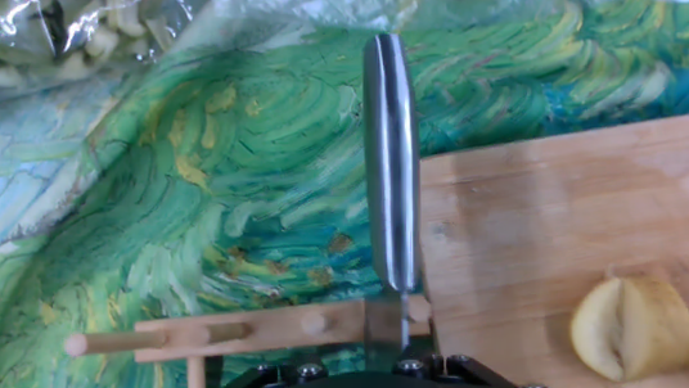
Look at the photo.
### What depth does the camera see the spot at pixel (549, 339) at?
Depth: 30.2cm.

### How much distance separates the camera from the spot at pixel (648, 258)?
It's about 30.8cm away.

### Is the spot at pixel (171, 202) more than 20cm from where the picture was taken? Answer yes or no.
yes

### From the camera, how far is the spot at pixel (348, 30)?
About 35.4cm.

### How far is the spot at pixel (136, 333) from where the picture was taken?
Estimated at 28.3cm.

### If I'm looking through this camera, how far away is the spot at pixel (562, 207)?
Roughly 31.5cm.

### Along the viewing direction, how far away is the spot at pixel (530, 246)?
Close to 31.2cm.

